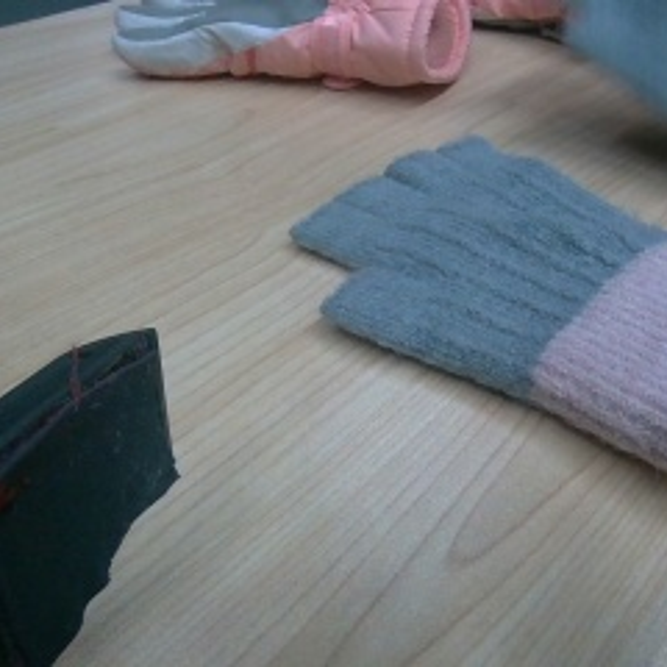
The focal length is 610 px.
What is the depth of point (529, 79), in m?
0.326
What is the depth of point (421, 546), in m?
0.131
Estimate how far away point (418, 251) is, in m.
0.195
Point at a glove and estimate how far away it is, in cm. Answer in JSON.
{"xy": [387, 43], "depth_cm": 28.3}
